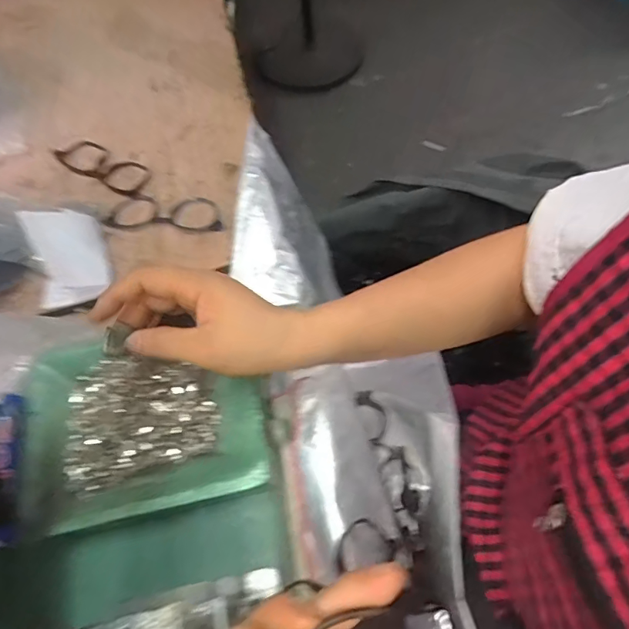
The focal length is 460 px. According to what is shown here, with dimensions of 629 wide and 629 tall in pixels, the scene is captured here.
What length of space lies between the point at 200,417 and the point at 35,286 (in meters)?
0.327

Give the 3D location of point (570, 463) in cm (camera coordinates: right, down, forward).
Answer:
(13.7, 8.0, 24.7)

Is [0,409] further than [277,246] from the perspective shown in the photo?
No

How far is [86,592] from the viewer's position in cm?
34.9

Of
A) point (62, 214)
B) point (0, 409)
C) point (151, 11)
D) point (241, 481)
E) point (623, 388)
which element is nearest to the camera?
point (623, 388)

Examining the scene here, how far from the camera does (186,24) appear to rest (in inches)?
40.22

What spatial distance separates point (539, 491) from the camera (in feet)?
0.891

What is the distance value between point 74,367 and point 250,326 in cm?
20.1

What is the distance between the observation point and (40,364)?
0.417m

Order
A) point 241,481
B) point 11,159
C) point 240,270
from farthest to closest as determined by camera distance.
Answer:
point 11,159 > point 240,270 > point 241,481

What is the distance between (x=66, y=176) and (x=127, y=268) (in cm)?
23.4

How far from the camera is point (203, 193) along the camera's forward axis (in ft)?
2.092

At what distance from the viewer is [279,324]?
1.094 ft

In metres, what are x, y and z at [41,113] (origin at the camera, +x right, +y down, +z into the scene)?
(-0.457, -0.336, 0.774)

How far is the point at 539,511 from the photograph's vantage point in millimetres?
270

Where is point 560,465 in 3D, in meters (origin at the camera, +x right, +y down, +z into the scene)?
(0.136, 0.083, 0.256)

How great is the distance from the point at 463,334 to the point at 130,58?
3.067 feet

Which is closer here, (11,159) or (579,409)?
(579,409)

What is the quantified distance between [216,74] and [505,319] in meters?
0.719

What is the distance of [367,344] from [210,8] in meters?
1.085

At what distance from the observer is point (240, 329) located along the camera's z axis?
1.067 feet

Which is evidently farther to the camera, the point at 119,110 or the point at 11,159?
the point at 119,110

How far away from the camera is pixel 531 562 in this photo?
0.292 m
